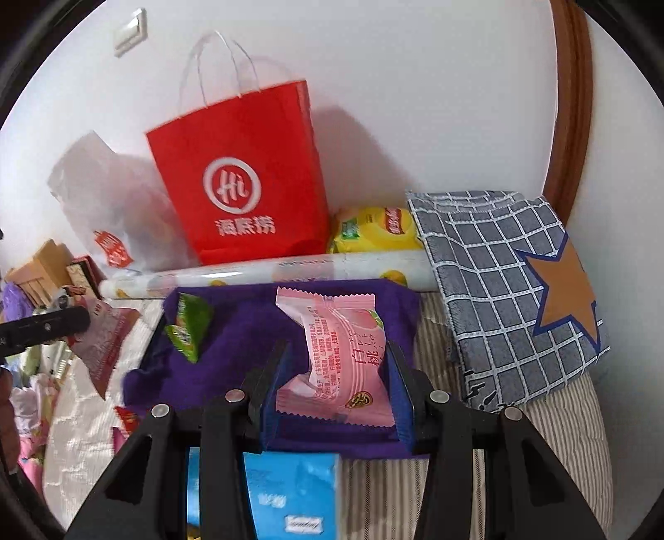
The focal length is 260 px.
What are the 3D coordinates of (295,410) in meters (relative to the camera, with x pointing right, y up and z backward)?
(-0.018, -0.054, -0.097)

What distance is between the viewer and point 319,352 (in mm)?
105

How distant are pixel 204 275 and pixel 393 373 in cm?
33.4

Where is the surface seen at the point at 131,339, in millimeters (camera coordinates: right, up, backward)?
(-352, -97, -324)

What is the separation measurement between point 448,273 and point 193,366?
1.100 feet

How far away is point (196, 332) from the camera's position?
294 millimetres

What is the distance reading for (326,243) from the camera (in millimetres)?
377

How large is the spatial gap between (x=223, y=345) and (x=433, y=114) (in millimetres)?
465

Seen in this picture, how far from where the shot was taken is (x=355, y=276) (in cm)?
32.8

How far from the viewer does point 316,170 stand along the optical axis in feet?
1.039

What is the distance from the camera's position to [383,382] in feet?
0.337

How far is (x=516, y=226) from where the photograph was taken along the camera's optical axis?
320mm

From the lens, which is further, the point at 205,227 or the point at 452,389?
the point at 205,227

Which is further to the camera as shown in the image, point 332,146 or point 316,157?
point 332,146

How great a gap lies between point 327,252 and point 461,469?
1.148 feet

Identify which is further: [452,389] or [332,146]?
[332,146]

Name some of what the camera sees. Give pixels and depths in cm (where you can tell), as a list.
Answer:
- light switch [130,30]
- white wall [415,83]: 29.1 cm
- red paper bag [245,187]: 30.2 cm
- folded grey checked cloth [490,286]: 28.1 cm

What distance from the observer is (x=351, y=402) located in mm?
96
